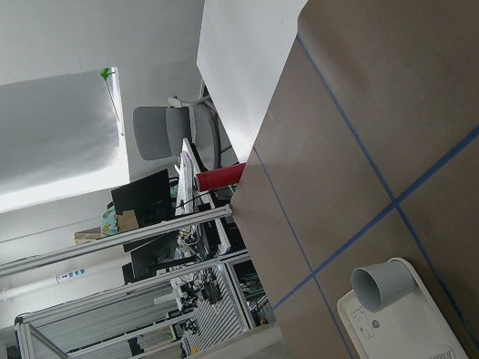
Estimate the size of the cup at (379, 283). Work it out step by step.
Physical size ≈ 9.6 cm
Opposite edges: (356, 295), (408, 269)
Size in the image = √((408 - 356)² + (295 - 269)²) = 58 px
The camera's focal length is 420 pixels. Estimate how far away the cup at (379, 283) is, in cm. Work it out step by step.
Distance from the camera = focal length × physical size / size in the image = 420 × 9.6 / 58 = 69.5 cm
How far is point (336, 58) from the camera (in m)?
0.758
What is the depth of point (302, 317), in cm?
118.7
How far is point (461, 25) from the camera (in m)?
0.515
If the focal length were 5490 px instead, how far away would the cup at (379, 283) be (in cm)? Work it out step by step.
Distance from the camera = focal length × physical size / size in the image = 5490 × 9.6 / 58 = 908.7 cm
